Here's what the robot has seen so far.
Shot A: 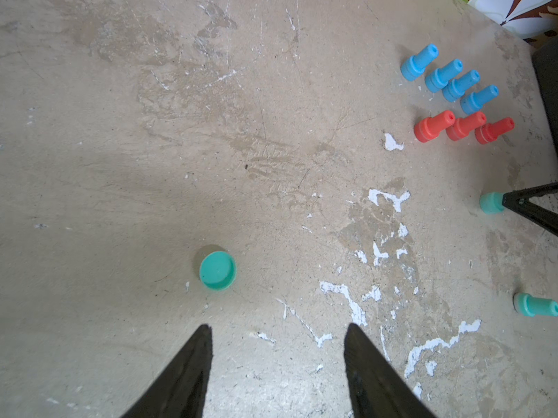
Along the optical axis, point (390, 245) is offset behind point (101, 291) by 9 centimeters.
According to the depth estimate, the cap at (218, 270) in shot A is 18 centimeters from the camera.
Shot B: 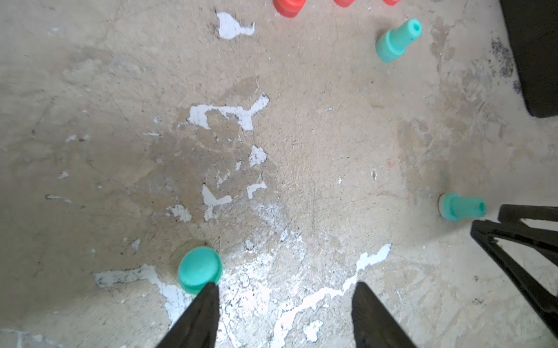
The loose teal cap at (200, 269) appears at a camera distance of 16 centimeters.
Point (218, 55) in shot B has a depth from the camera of 18 centimeters.
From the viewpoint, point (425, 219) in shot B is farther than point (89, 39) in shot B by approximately 9 centimeters.
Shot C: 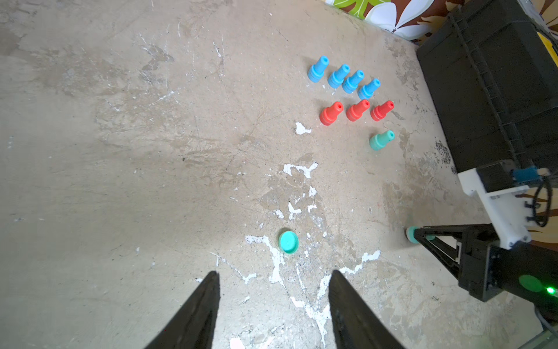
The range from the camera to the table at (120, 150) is 21 centimeters.
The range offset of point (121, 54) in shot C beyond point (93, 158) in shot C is 4 centimeters.
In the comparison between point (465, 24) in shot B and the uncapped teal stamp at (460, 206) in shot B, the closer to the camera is the uncapped teal stamp at (460, 206) in shot B.
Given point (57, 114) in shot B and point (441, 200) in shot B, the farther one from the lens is point (441, 200) in shot B.
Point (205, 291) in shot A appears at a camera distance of 17 centimeters.
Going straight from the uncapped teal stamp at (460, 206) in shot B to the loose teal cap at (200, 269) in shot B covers 23 centimeters.
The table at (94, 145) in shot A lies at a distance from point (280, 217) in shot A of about 15 centimeters.
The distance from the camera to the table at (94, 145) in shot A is 17 centimeters.
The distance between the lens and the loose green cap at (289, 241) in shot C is 25 centimeters.
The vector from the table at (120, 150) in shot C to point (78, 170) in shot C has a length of 4 centimeters.
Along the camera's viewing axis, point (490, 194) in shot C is 23 centimeters out.
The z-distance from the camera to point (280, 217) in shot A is 21 centimeters.
